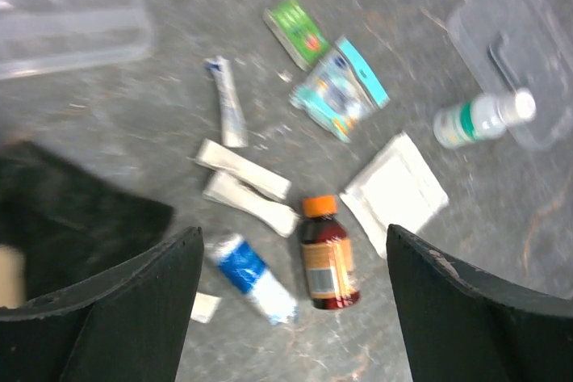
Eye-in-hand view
Operator: Starting at the middle of the photo, does the path to the white sachet near (395, 194) head away from or towards the left border?
Robot: away from
Operator: If the white sachet near (395, 194) were removed, would the number of items to the right of the gripper, from the camera's view, go down?
Robot: yes
